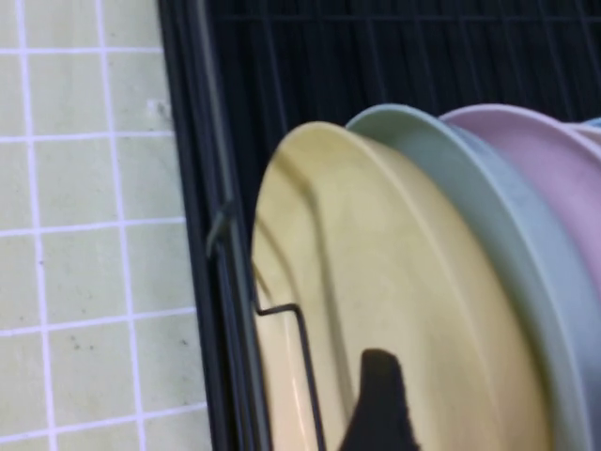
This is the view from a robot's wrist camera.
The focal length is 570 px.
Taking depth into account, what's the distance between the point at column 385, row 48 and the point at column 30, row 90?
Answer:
213 mm
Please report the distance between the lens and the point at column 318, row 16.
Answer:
352 mm
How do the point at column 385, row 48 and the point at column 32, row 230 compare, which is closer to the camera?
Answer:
The point at column 32, row 230
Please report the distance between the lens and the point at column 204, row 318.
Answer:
310 mm
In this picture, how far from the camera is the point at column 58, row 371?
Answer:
301 mm
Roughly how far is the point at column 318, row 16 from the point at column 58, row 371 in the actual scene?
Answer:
253 mm
